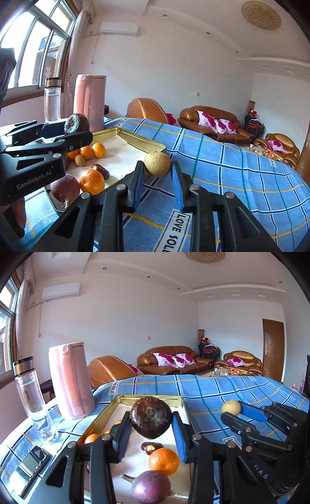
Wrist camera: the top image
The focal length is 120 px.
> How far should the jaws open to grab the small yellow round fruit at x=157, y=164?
Approximately 2.6 centimetres.
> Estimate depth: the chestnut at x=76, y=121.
Approximately 12.5 centimetres.
